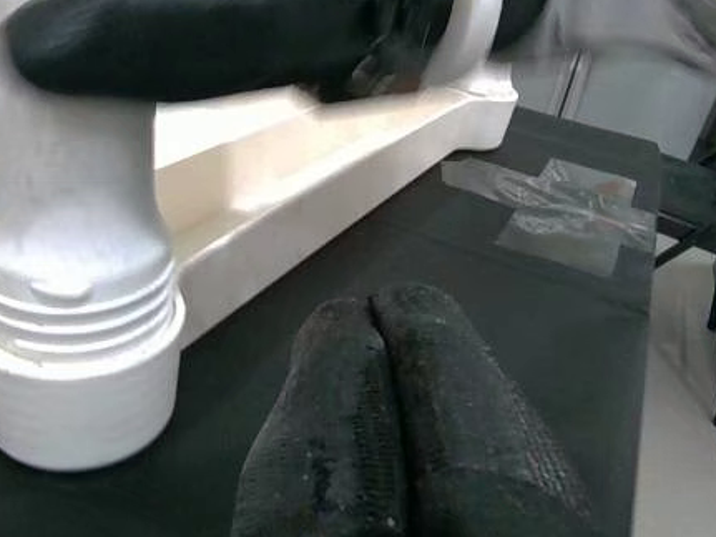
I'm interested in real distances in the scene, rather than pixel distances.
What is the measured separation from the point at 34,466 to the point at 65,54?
11.2cm

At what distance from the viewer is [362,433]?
6.4 centimetres

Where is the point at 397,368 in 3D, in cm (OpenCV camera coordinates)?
(0.4, 1.1, 7.4)

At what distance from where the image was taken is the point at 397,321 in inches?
3.22

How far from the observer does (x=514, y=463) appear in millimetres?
62

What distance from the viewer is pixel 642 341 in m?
0.30

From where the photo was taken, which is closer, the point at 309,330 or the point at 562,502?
the point at 562,502

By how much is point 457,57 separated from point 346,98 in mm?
28

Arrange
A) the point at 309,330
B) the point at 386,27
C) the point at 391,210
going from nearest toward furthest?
the point at 309,330 < the point at 386,27 < the point at 391,210

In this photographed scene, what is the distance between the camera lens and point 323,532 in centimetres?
5.7

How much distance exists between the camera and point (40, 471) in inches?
6.63

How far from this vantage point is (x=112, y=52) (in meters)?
0.10

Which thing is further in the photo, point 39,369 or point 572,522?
point 39,369

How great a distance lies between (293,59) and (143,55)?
2.6cm

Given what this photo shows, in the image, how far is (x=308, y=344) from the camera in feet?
0.26

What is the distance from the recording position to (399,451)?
2.58 inches

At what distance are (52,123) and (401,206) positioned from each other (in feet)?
0.87

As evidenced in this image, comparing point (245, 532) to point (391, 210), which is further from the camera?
point (391, 210)

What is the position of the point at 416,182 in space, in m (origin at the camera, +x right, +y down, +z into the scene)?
(0.035, -0.052, 0.404)

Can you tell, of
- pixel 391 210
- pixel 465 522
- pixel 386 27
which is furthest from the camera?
pixel 391 210

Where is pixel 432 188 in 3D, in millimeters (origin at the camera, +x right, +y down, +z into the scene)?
(45, -48, 404)
